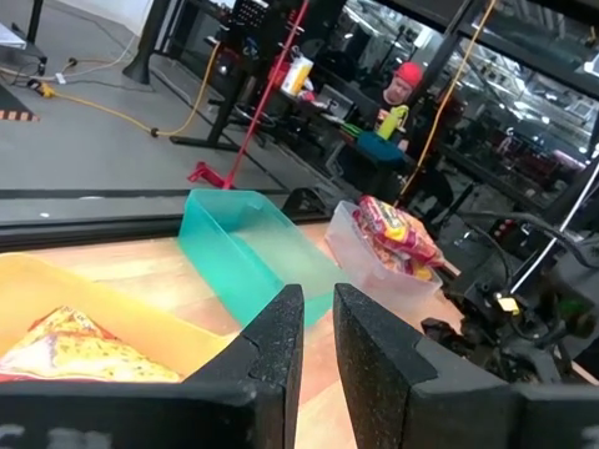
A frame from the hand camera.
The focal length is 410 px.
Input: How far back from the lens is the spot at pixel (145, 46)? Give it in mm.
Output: Looks like 3153 millimetres.
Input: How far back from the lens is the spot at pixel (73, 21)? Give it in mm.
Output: Looks like 3562 millimetres.
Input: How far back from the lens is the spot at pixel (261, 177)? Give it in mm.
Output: Looks like 2856 millimetres.
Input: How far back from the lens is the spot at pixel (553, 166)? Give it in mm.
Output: Looks like 3125 millimetres.
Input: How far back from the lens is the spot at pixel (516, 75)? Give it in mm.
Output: Looks like 3134 millimetres.
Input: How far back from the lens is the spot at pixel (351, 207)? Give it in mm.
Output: Looks like 664 millimetres.
